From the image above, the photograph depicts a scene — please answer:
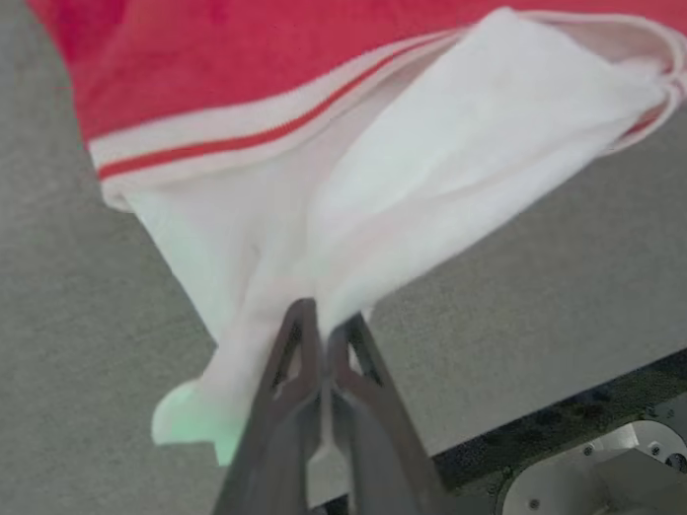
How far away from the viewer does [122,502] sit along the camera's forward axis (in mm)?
186

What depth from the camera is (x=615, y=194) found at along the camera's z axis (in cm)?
20.0

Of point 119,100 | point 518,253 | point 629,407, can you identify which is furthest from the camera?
point 629,407

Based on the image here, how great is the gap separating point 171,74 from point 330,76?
0.051 metres

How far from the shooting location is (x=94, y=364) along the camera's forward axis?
176mm

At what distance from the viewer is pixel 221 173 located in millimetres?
155

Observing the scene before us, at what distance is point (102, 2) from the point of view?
14.6 centimetres

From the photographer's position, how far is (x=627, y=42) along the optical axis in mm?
180

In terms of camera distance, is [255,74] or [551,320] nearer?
[255,74]

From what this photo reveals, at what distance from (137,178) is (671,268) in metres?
0.214

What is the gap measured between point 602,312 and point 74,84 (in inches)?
8.52

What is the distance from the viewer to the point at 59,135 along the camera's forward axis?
0.533 feet

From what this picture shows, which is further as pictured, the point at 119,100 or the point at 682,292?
the point at 682,292

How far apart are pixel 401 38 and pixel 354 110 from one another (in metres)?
0.029

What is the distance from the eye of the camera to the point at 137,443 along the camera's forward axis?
0.600 feet

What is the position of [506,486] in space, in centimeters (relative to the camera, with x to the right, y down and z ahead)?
(12.9, 18.3, 39.6)

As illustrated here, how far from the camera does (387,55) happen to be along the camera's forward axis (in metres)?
0.160

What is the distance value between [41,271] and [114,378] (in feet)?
0.153

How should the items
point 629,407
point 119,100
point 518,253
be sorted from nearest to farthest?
point 119,100
point 518,253
point 629,407

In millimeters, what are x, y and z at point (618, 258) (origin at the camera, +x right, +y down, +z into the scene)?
(113, 1, 203)

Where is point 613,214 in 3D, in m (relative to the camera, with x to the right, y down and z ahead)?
(0.110, -0.018, 0.201)

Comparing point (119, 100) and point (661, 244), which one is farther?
point (661, 244)
